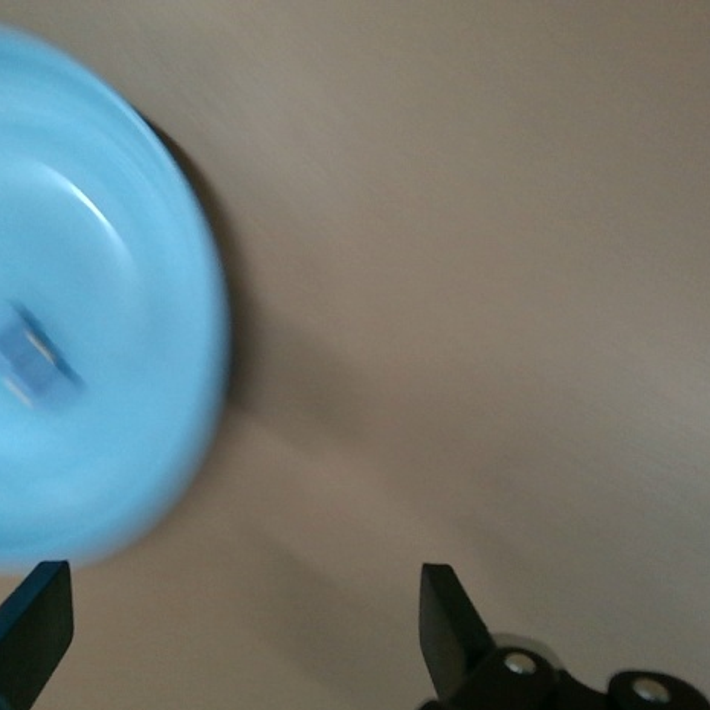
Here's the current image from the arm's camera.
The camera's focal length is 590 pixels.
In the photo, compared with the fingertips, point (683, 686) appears lower.
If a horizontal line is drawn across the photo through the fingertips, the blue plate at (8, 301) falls above it.
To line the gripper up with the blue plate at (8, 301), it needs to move 10.0 centimetres to the left.
